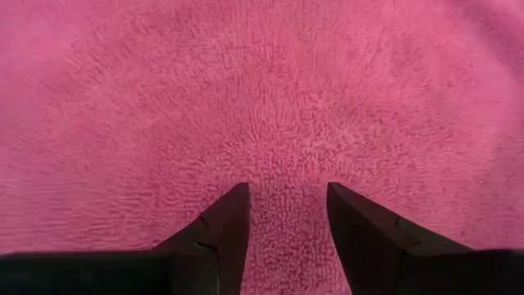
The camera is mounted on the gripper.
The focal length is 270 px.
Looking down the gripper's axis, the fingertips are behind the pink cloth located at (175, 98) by 4 centimeters.
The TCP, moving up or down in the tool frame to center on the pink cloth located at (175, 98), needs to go 3 centimeters up.
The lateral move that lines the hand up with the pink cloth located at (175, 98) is 6 centimeters left.
